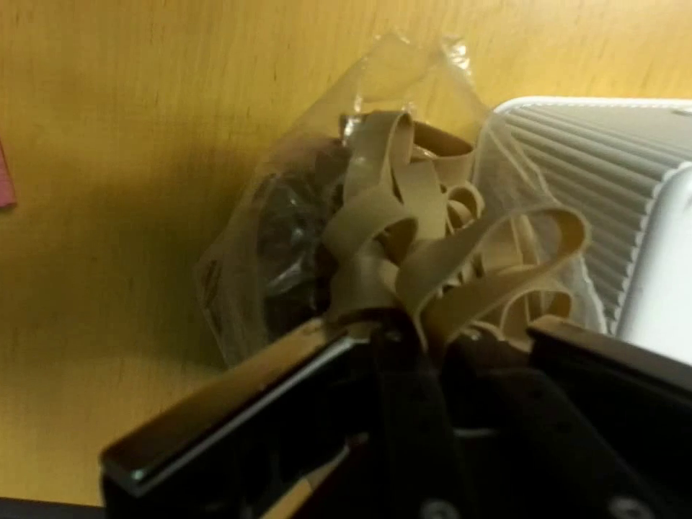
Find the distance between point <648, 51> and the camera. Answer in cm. 32 centimetres
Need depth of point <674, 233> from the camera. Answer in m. 0.19 metres
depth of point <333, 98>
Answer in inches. 12 inches
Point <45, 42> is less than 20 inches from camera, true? yes
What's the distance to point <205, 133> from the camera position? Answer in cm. 32 centimetres
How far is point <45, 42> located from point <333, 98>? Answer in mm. 168 millimetres
